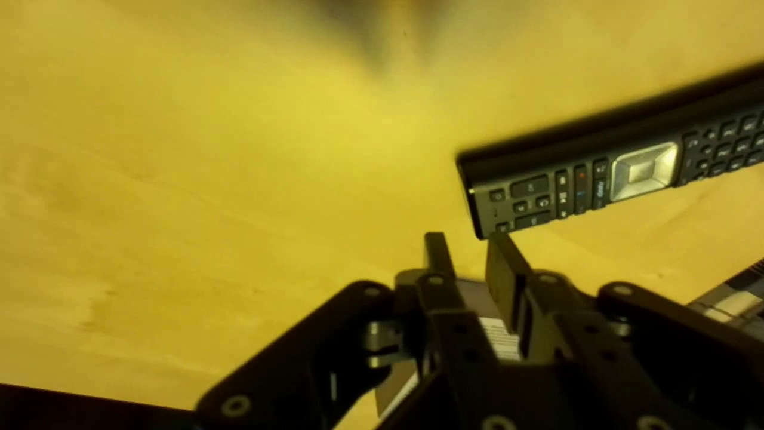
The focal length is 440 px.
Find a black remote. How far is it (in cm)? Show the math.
Pixel: (677, 139)
Opposite edges: (608, 112), (633, 196)
Size in pixels = sqrt((633 - 608)^2 + (196 - 112)^2) = 88 px
Physical size: about 5.0 cm
Distance = focal length * physical size / size in pixels = 440 * 5.0 / 88 = 25.0 cm
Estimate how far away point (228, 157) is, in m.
0.24
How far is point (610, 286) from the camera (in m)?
0.12
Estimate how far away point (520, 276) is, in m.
0.13
